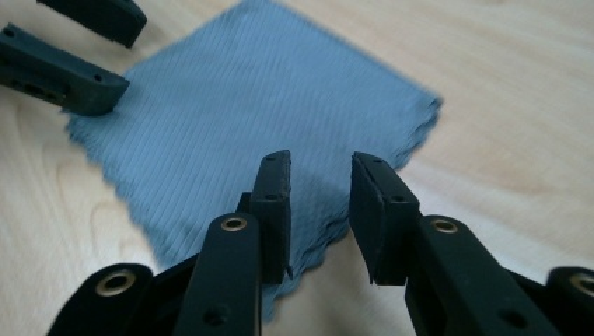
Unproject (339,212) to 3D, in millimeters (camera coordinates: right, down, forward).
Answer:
(16, 17, 115)

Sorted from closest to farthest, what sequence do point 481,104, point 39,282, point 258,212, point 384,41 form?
point 258,212
point 39,282
point 481,104
point 384,41

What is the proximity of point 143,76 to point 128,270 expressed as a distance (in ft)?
0.402

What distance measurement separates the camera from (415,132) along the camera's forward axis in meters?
0.132

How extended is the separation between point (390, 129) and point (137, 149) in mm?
111

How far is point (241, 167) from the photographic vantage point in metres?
0.126

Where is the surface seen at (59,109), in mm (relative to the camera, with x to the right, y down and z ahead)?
(-114, -28, 145)

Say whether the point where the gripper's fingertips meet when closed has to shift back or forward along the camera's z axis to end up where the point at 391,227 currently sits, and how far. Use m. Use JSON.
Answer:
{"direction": "back", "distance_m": 0.043}

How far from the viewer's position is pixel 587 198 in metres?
0.116

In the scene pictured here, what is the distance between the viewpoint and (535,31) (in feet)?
0.525

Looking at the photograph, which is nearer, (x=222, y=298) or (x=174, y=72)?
(x=222, y=298)

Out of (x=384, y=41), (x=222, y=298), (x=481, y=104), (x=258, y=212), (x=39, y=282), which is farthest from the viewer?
(x=384, y=41)

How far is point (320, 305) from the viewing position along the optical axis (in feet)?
0.333

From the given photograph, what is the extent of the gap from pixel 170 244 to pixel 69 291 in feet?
0.144

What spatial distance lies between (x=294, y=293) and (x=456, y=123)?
0.099 m

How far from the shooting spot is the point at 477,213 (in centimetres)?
11.5

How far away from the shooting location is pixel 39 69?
0.365 ft

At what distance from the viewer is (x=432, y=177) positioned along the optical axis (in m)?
0.122

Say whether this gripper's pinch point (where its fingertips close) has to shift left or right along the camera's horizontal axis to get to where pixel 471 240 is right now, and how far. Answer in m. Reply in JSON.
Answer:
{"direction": "right", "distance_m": 0.027}

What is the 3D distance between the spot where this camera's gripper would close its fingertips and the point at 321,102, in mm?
47

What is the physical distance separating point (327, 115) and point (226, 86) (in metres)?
0.052

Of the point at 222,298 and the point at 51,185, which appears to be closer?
the point at 222,298

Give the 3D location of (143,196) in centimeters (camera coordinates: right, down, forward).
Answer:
(-6.1, 1.2, 12.2)

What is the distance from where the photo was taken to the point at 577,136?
129 millimetres

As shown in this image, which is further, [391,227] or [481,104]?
[481,104]

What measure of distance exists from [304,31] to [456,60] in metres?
0.079

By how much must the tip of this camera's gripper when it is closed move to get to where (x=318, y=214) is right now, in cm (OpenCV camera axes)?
(0.0, 1.1, 0.2)
